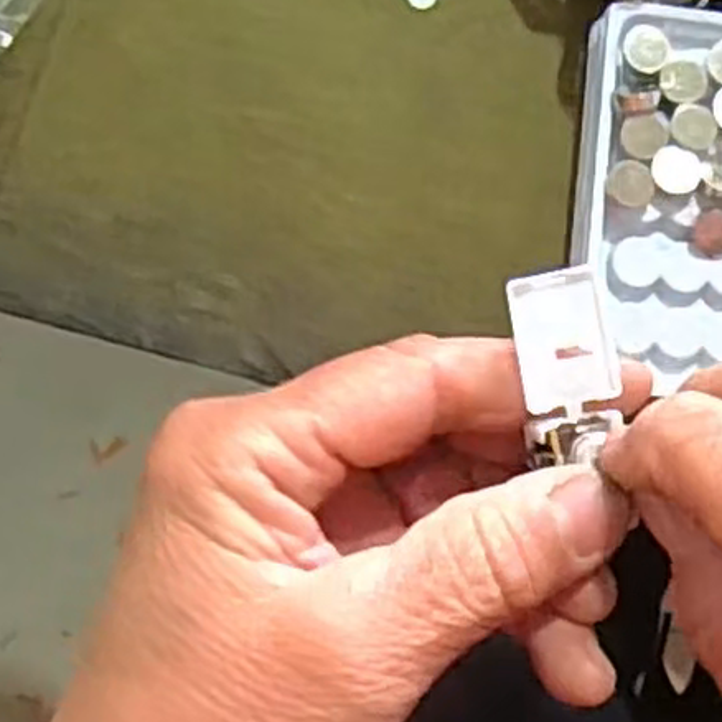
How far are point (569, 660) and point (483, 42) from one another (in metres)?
0.159

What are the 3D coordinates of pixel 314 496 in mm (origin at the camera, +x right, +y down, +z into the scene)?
(-9, 26, 219)

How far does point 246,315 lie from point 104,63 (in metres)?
0.074

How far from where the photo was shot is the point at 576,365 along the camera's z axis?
0.733 feet

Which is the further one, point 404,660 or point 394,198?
point 394,198

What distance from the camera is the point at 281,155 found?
0.967 feet

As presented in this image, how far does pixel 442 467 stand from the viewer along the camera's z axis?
252 millimetres

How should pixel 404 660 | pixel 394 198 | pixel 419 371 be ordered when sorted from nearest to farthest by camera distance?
pixel 404 660 → pixel 419 371 → pixel 394 198

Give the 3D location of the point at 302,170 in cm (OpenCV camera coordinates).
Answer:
(-1.5, -4.9, 29.3)

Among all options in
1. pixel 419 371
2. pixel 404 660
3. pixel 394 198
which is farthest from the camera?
pixel 394 198

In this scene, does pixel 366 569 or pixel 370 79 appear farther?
pixel 370 79

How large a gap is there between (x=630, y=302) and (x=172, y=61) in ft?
0.436

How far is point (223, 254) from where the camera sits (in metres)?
0.296

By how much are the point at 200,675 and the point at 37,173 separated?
0.149 m

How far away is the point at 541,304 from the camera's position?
8.74 inches

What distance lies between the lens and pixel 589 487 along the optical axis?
0.708 feet

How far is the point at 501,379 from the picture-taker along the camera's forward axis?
223 millimetres

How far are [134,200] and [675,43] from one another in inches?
5.56

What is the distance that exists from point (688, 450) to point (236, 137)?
0.159 metres

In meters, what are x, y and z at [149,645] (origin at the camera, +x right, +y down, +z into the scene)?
(-0.036, 0.049, 0.205)

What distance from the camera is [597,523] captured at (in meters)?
0.215

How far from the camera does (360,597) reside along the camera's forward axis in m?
0.201
